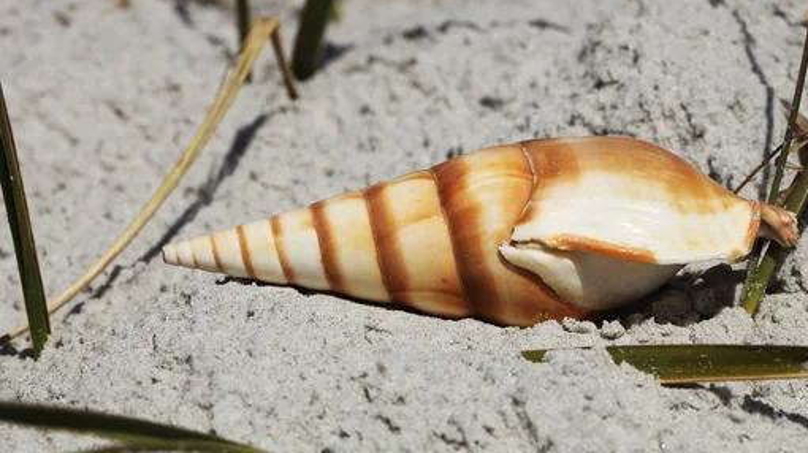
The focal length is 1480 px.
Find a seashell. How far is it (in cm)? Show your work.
Pixel: (504, 232)
Opposite edges: (162, 255), (789, 213)
Apparent size = sqrt((789 - 162)^2 + (255 - 213)^2) = 628 px
True size ≈ 13.7 cm
Depth = focal length * true size / apparent size = 1480 * 13.7 / 628 = 32.3 cm
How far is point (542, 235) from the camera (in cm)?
31.2
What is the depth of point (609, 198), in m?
0.315
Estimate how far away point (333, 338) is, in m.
0.316
